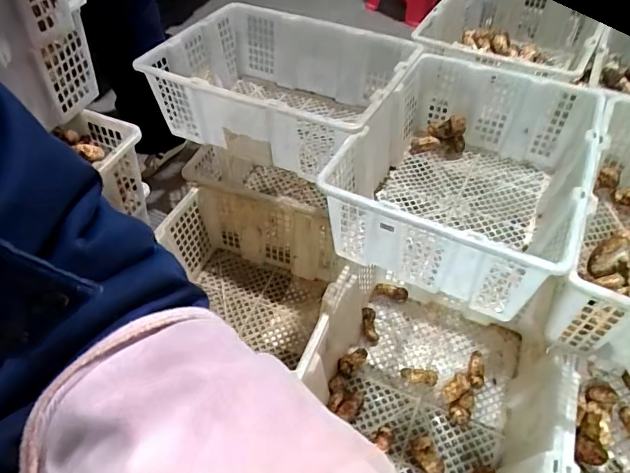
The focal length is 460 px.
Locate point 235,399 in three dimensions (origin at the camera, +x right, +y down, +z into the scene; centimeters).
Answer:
(-3.2, 6.6, 18.3)

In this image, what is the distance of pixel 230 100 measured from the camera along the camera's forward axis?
806 mm

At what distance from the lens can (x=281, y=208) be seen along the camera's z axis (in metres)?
0.858

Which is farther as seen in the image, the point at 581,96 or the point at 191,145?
the point at 191,145

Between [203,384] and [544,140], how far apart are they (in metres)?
0.915

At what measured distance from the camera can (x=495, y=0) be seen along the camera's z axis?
1275 millimetres

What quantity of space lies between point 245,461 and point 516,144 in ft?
3.054

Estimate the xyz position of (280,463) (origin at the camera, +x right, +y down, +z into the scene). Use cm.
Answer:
(-1.2, 8.1, 16.3)

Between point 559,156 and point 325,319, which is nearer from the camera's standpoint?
point 325,319

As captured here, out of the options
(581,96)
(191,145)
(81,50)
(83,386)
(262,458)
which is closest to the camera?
(262,458)

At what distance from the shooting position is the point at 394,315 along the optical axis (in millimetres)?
902

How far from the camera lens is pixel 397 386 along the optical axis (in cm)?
80.3

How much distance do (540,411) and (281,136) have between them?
0.611m

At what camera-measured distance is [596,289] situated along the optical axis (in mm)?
551

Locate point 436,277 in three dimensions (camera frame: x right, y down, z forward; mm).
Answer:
(183, 61, 685)

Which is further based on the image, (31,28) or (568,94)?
(568,94)

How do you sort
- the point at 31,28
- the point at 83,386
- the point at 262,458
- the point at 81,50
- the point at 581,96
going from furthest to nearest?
the point at 581,96 > the point at 81,50 > the point at 31,28 > the point at 83,386 > the point at 262,458

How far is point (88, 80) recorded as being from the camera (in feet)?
2.550

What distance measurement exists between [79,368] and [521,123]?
0.920 meters

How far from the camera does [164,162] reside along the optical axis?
1190mm

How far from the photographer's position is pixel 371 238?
2.292 feet

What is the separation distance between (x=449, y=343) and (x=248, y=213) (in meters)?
0.465
